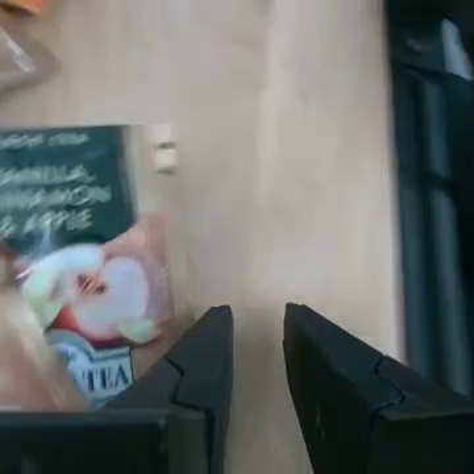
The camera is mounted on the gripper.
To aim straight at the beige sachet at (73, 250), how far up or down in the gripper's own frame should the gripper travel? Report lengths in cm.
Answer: up by 2.3 cm
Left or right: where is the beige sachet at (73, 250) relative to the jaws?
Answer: left
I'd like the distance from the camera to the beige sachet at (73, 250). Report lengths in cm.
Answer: about 9.0 cm
